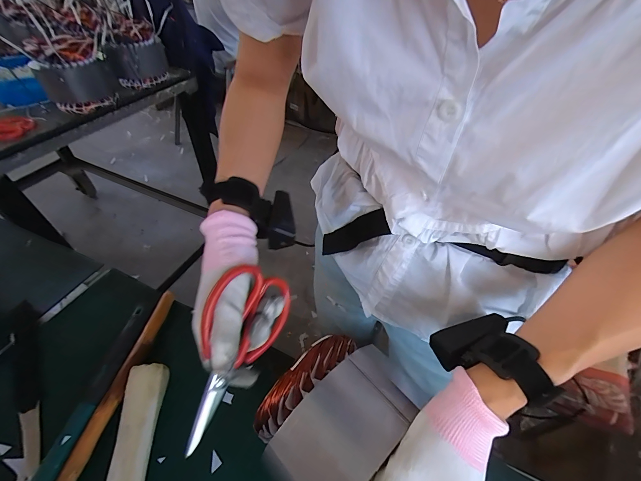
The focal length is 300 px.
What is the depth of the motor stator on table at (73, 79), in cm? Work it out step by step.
Opposite edges: (35, 78), (115, 78)
Real size ≈ 19.4 cm
Size in pixels = 115 − 35 = 80 px
Distance = focal length × real size ÷ size in pixels = 300 × 19.4 ÷ 80 = 72.8 cm
